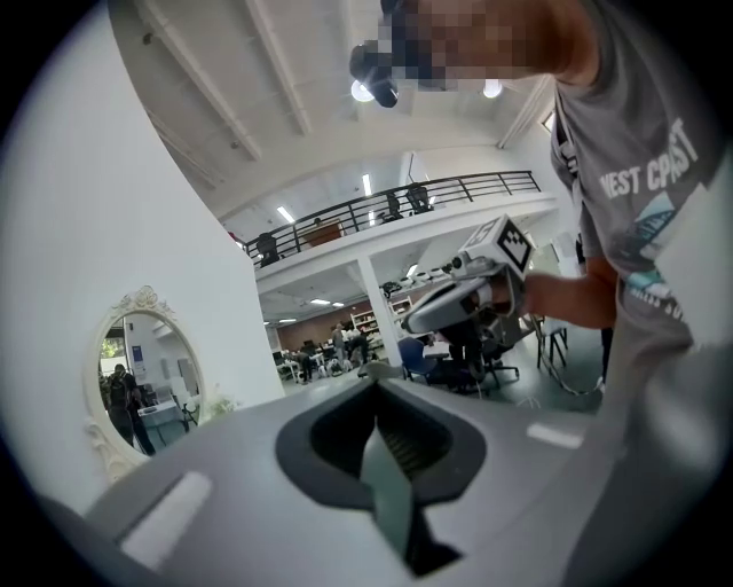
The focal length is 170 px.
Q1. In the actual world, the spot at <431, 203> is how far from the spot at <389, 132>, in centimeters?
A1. around 229.7 centimeters

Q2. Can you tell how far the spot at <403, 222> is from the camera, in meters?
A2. around 3.258 meters

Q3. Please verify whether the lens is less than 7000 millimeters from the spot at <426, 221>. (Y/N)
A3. Y

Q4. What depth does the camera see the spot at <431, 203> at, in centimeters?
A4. around 361.6 centimeters

